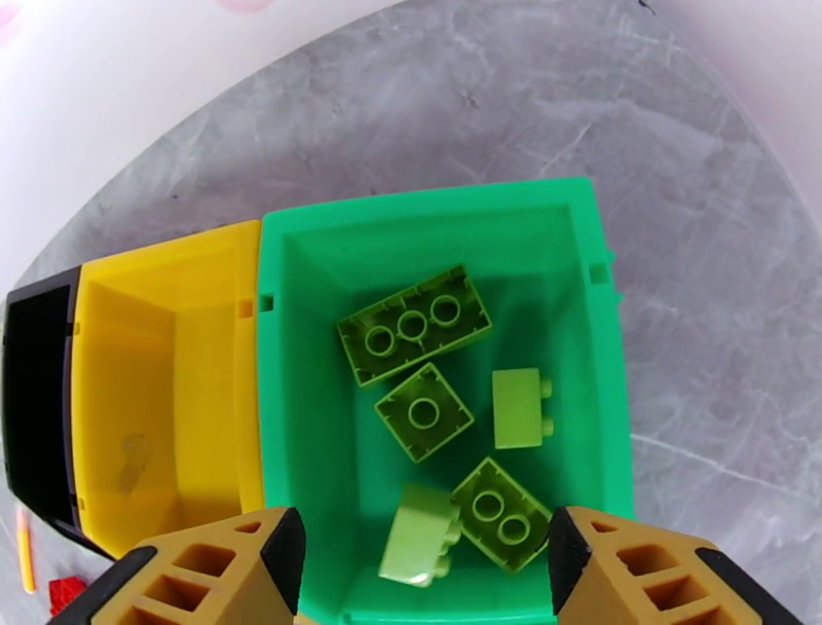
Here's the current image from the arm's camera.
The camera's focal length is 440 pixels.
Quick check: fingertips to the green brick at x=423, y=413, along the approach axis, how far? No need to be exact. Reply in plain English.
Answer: The green brick at x=423, y=413 is 0.08 m ahead.
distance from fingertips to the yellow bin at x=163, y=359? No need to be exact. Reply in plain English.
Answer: My estimate: 0.20 m.
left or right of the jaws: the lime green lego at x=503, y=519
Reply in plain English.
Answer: Right, no doubt.
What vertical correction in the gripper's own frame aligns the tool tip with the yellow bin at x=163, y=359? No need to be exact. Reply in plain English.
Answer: For the arm to point straight at the yellow bin at x=163, y=359, its up/down shift in the end effector's frame is 0.04 m down.
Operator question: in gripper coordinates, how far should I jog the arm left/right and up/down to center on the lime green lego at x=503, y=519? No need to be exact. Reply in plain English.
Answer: It's 0.03 m right and 0.07 m down in the gripper's frame.
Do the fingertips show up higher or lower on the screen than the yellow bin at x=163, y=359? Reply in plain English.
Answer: The fingertips are lower in the photo.
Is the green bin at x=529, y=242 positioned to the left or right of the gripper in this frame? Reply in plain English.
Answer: That's right.
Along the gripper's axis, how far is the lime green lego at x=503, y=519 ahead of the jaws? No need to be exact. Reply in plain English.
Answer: 0.05 m from the fingertips.
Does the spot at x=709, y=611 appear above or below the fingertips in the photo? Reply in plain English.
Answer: In the photo, the spot at x=709, y=611 is below the fingertips.
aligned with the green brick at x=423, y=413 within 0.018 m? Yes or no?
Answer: No.
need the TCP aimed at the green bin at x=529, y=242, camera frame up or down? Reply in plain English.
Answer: Up, in the image.
